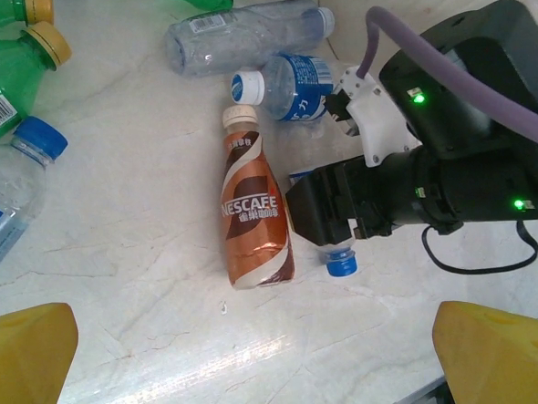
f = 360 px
Along the approach vector, what's the offset from the TCP to the brown bottle seen at x=259, y=253?
Approx. 16.7 cm.
Gripper-to-green bottle seen at x=4, y=70 alignment offset, please.
Move the gripper 16.1 cm to the left and 3.9 cm up.
How far ahead of your fingertips is the green bottle seen at x=4, y=70, counting only the way the gripper faces?
17.3 cm along the approach axis.
